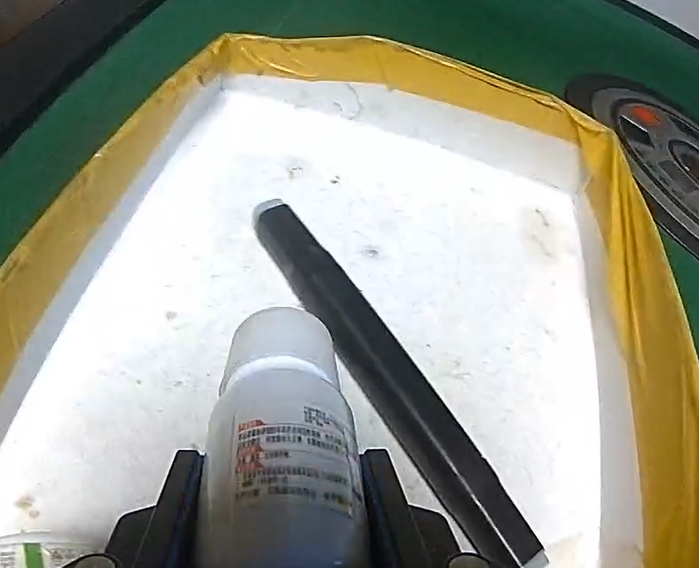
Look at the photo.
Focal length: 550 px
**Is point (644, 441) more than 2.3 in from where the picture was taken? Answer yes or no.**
yes

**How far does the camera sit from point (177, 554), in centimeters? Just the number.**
7.7

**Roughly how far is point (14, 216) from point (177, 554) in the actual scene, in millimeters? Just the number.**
149

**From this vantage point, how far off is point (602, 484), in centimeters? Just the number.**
15.1

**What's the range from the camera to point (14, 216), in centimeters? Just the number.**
17.0

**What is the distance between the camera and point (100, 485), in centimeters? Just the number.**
11.8

